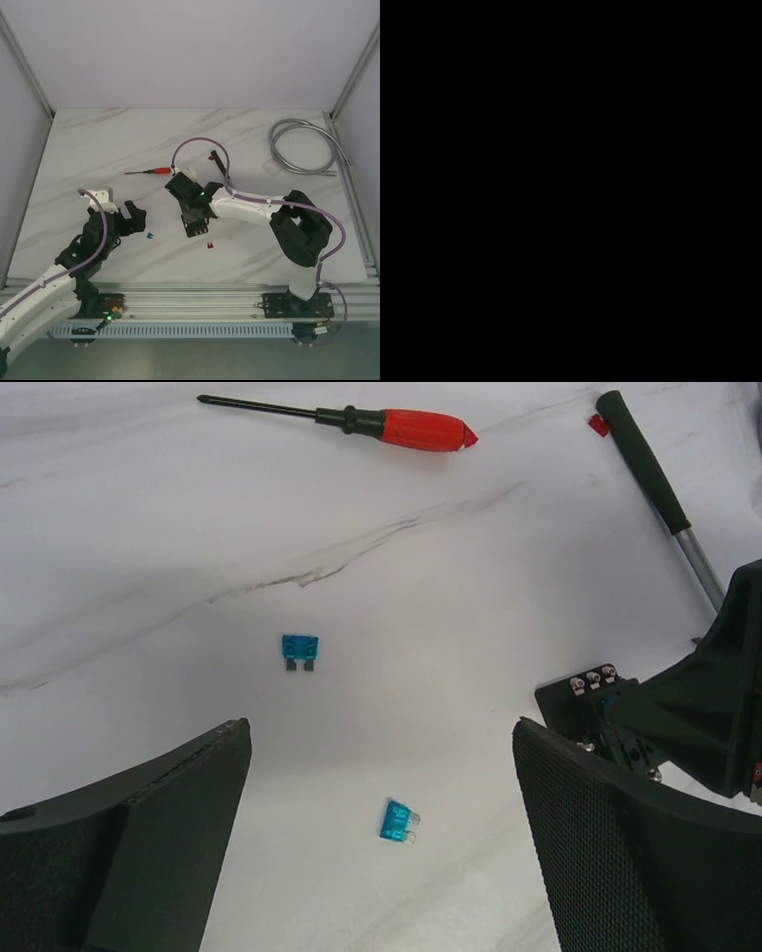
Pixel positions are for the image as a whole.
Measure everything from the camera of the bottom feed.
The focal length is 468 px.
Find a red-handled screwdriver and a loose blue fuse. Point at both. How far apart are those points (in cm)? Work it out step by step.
Red-handled screwdriver: pixel (359, 422), depth ≈ 28.9 cm
Loose blue fuse: pixel (399, 823), depth ≈ 23.8 cm
Difference in the image plane ≈ 23.4 cm
Depth difference = 28.9 - 23.8 = 5.1 cm
Distance = √(difference in the image plane² + depth difference²) = √(23.4² + 5.1²) = 23.9 cm
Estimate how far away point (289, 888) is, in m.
0.21
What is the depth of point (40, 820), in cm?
6.9
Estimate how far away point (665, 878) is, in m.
0.07
